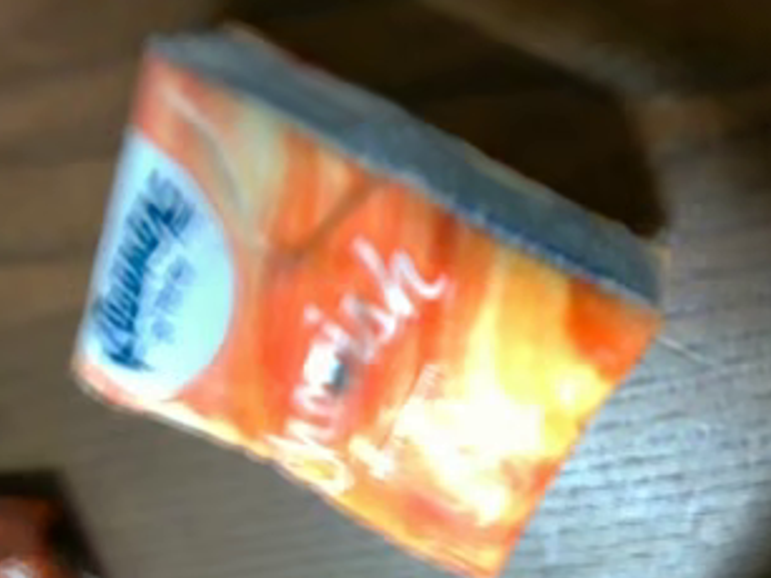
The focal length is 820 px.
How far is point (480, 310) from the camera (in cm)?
9.0
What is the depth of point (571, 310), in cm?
8.8
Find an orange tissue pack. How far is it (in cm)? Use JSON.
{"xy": [372, 340], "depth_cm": 9.3}
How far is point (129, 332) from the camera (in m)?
0.103
